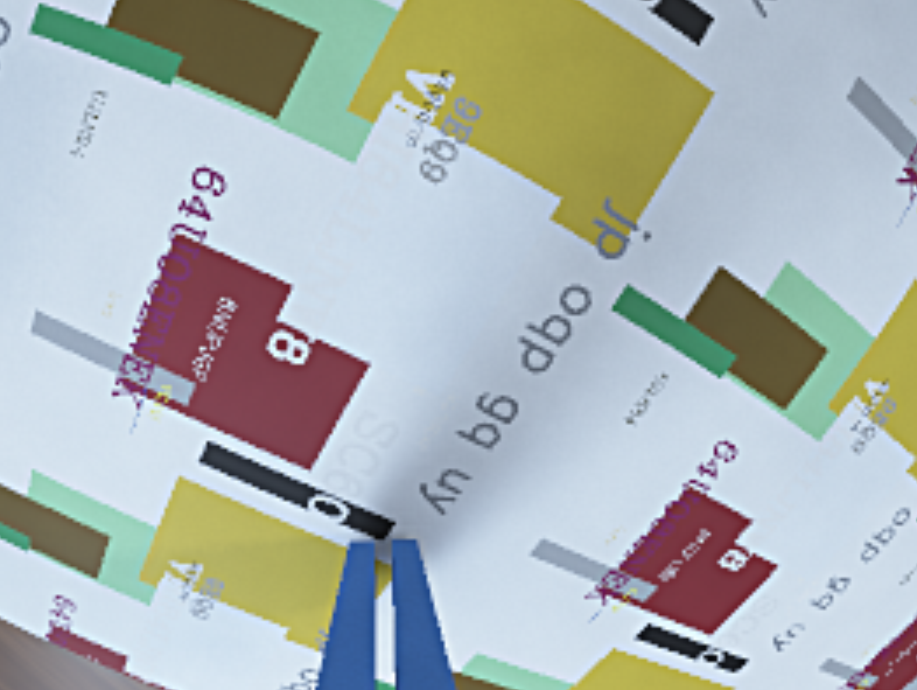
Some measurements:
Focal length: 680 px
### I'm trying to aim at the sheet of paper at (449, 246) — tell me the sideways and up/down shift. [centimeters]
0.9 to the right / 5.8 up

